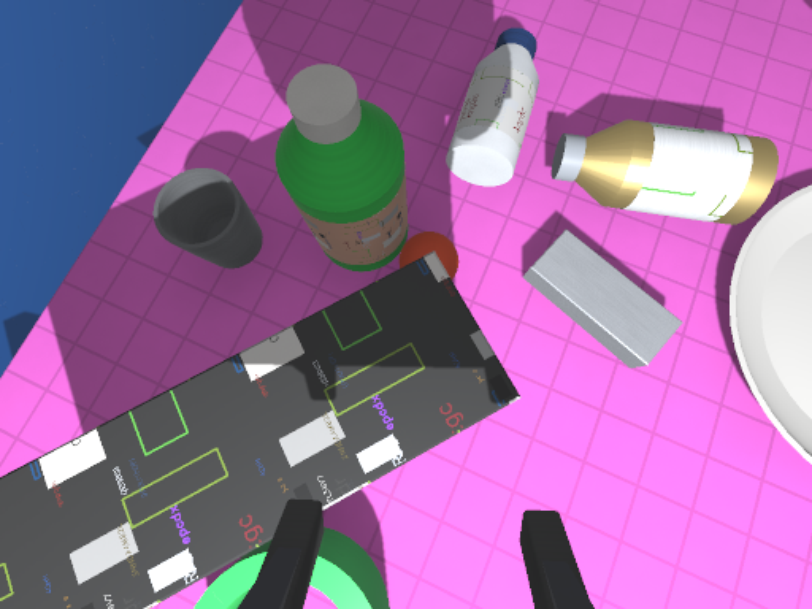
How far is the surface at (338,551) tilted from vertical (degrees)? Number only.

0

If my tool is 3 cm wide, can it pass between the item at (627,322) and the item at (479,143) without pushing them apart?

Yes

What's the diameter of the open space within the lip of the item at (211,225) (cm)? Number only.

5

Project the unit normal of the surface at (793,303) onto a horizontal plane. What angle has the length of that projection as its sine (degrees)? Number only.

0

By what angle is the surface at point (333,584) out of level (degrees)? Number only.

0

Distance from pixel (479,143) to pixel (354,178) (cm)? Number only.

11

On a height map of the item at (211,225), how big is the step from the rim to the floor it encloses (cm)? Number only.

5

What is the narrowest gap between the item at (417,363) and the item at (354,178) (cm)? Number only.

6

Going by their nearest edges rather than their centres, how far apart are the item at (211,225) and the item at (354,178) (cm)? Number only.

4

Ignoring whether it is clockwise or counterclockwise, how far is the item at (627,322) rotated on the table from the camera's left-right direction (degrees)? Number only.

43

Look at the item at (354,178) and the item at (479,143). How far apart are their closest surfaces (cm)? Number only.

4

